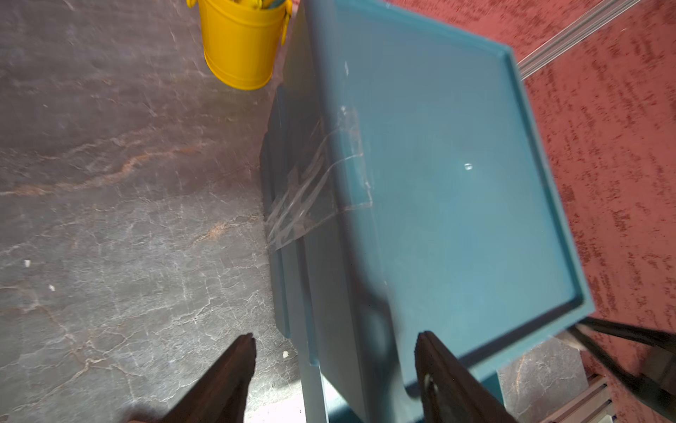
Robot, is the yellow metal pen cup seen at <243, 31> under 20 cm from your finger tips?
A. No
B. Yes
A. No
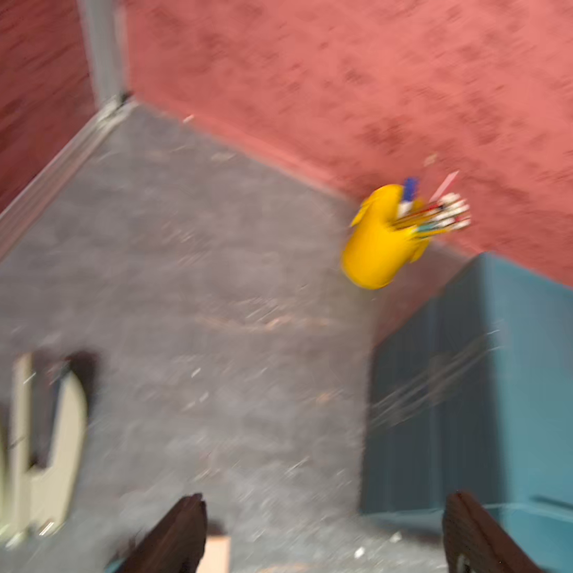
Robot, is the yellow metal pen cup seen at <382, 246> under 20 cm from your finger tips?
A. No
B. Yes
A. No
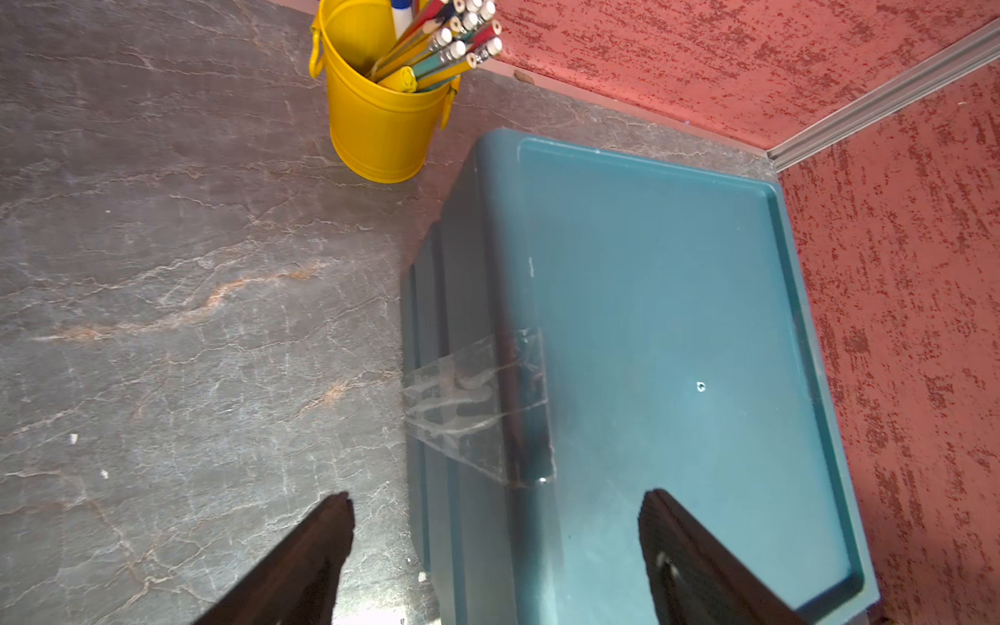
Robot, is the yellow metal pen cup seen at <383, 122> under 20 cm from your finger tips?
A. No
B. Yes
A. No
